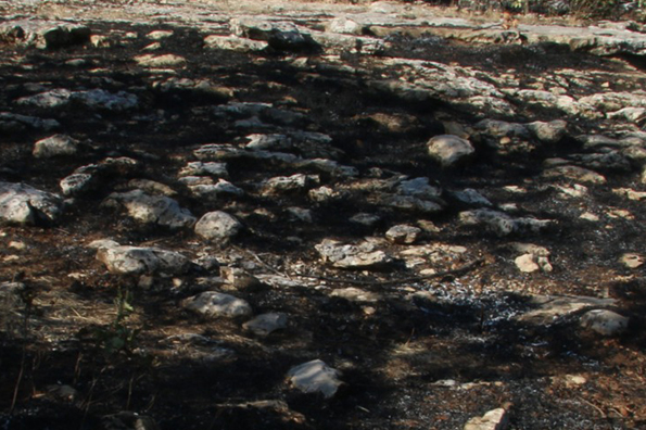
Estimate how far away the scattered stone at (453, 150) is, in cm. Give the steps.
Edge pixels: (427, 150), (474, 150)
True span: about 31.9 cm
Span in pixels = 474 - 427 = 47 px
Focal length: about 840 px
Depth = focal length * true span / span in pixels = 840 * 31.9 / 47 = 570.1 cm
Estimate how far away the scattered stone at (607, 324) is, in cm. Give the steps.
Edge pixels: (581, 315), (626, 330)
True span: about 20.3 cm
Span in pixels = sqrt((626 - 581)^2 + (330 - 315)^2) = 47 px
Depth = focal length * true span / span in pixels = 840 * 20.3 / 47 = 362.8 cm
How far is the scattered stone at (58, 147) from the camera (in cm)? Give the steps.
Edge pixels: (32, 147), (79, 143)
True span: about 26.9 cm
Span in pixels = sqrt((79 - 32)^2 + (147 - 143)^2) = 47 px
Depth = focal length * true span / span in pixels = 840 * 26.9 / 47 = 480.8 cm
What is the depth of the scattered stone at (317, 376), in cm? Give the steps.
Edge pixels: (288, 371), (342, 384)
True span: about 19.5 cm
Span in pixels = sqrt((342 - 288)^2 + (384 - 371)^2) = 56 px
Depth = focal length * true span / span in pixels = 840 * 19.5 / 56 = 292.5 cm
